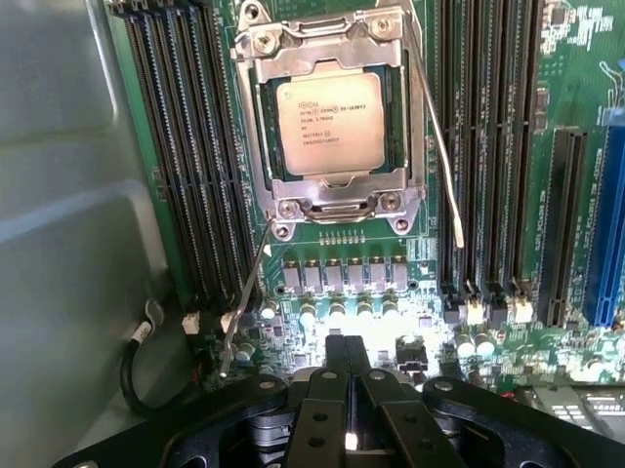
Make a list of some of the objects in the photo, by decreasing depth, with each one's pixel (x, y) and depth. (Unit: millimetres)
black memory slot: [209, 205], 182 mm
black memory slot: [180, 146], 173 mm
black cable: [136, 405], 165 mm
black memory slot: [224, 121], 165 mm
blue expansion slot: [607, 254], 162 mm
black memory slot: [134, 24], 155 mm
black expansion slot: [451, 103], 153 mm
green motherboard: [524, 94], 149 mm
black expansion slot: [569, 145], 148 mm
black memory slot: [525, 79], 147 mm
black memory slot: [502, 38], 144 mm
black memory slot: [474, 19], 143 mm

